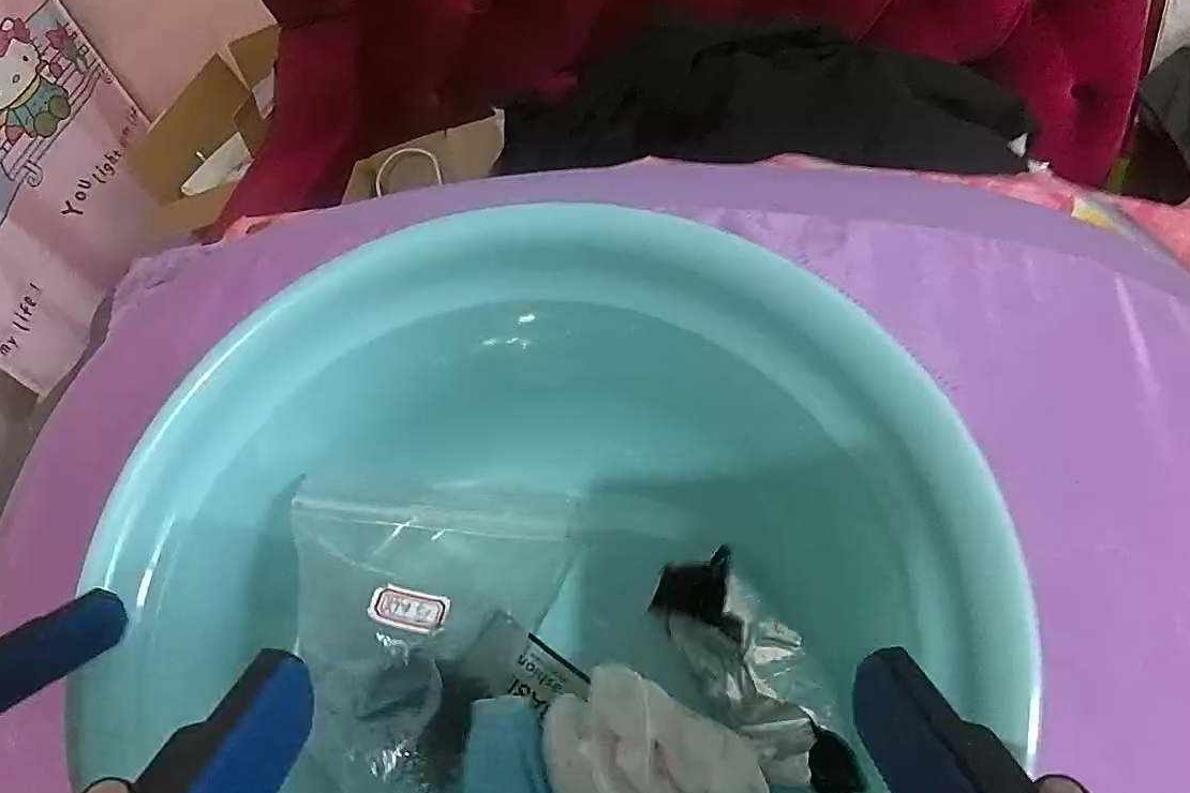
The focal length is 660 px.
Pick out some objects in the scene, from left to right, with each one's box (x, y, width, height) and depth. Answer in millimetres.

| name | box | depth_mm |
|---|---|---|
| cardboard box | [127, 56, 126, 149] | 920 |
| black cloth | [493, 20, 546, 155] | 551 |

